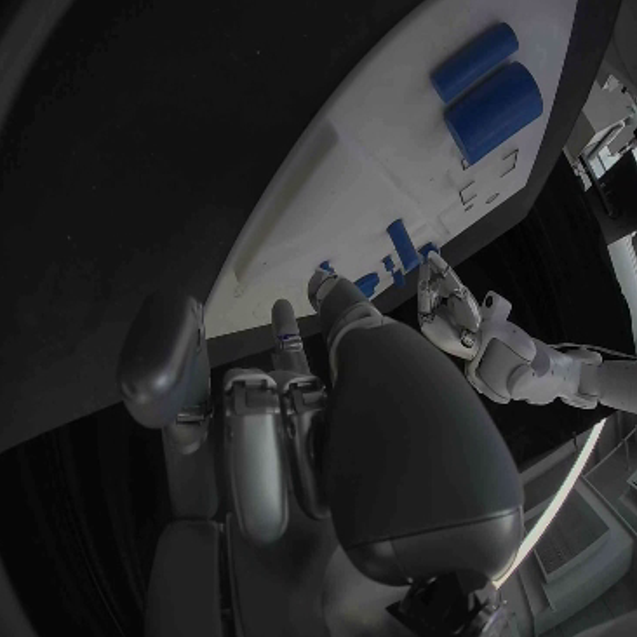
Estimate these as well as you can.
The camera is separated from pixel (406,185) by 0.169 meters.
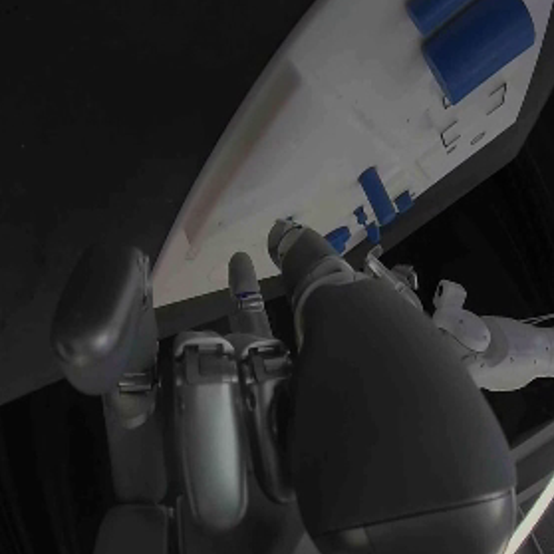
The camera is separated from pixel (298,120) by 0.111 meters.
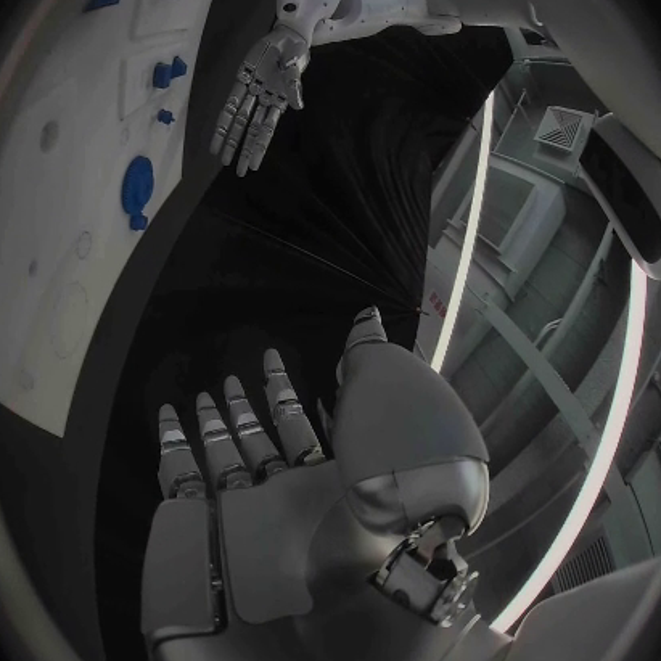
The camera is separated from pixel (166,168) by 0.255 meters.
